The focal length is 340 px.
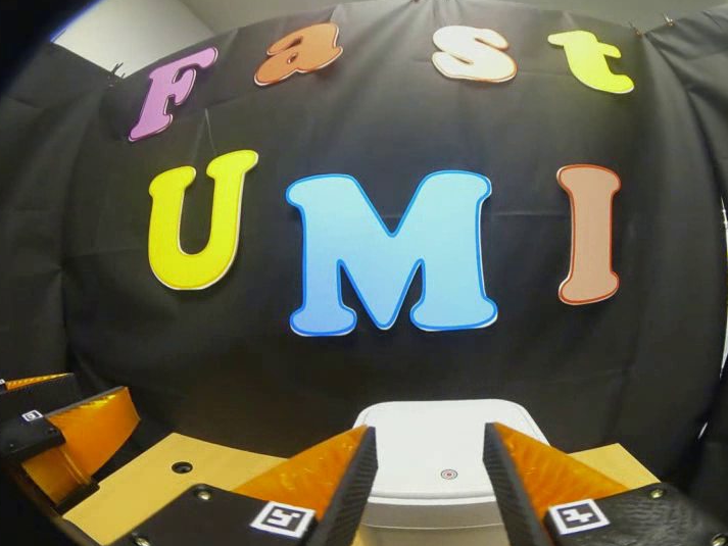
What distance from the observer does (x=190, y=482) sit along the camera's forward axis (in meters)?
0.48

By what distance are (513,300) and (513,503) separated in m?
0.50

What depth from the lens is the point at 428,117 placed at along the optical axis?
0.54m

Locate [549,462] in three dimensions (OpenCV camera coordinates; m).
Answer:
(0.063, 0.078, 0.085)

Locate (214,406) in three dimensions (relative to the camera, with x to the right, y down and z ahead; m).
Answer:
(-0.352, 0.327, 0.626)

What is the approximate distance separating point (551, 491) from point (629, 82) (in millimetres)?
925

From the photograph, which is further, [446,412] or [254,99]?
[254,99]

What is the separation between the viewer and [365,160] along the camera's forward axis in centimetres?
55.2

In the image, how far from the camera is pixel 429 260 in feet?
1.70

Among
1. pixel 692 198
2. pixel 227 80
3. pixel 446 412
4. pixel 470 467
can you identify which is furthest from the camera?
pixel 227 80

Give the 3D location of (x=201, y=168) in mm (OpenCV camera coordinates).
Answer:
(-356, -250, 605)

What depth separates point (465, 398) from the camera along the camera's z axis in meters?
0.54

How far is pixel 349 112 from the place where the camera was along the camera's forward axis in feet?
1.85

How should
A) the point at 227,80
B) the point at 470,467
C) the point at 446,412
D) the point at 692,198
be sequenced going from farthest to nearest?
the point at 227,80
the point at 692,198
the point at 446,412
the point at 470,467

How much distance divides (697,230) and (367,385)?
79.3cm

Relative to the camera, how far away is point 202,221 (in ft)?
1.97

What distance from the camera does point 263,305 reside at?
57.4 centimetres

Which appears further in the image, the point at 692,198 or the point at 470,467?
the point at 692,198

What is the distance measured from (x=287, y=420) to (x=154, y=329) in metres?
0.38

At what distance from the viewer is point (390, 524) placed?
19.8 centimetres

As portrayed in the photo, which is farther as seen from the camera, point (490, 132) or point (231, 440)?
point (231, 440)

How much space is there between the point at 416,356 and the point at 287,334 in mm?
234

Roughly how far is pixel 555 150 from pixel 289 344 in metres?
0.65
